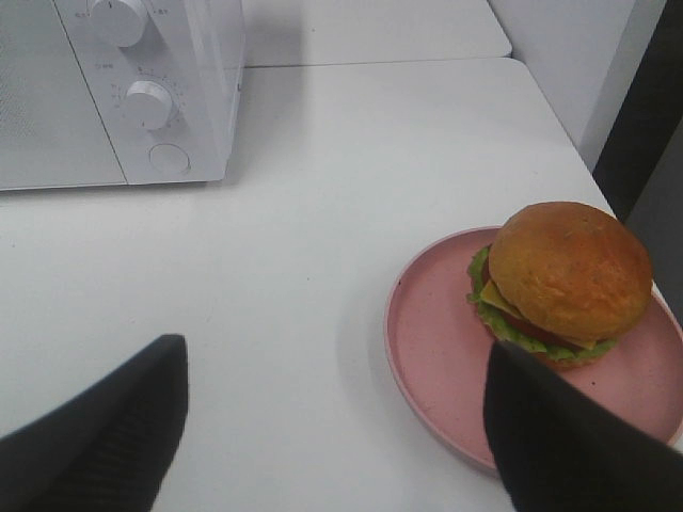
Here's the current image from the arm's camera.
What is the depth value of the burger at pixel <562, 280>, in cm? 34
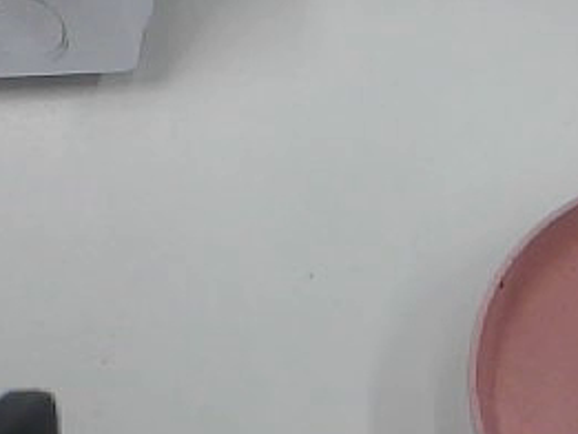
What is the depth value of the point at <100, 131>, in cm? 52
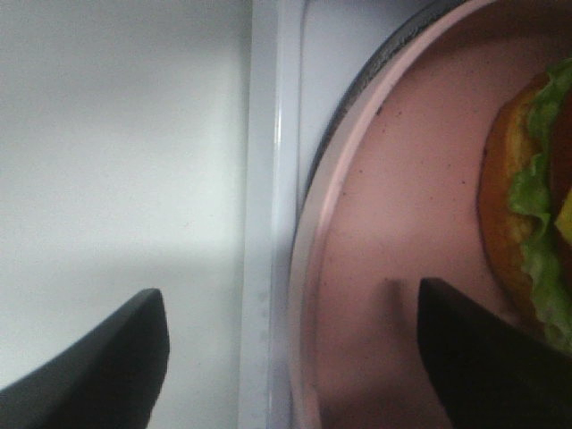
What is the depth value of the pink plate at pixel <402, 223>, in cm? 15
